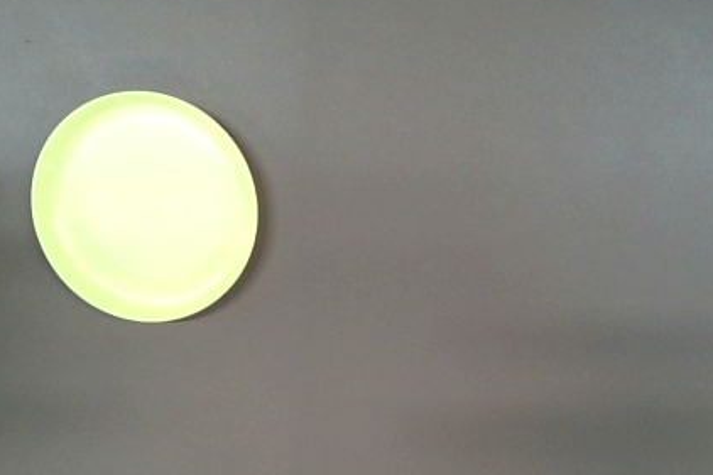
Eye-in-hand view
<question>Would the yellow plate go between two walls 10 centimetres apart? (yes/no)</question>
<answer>no</answer>
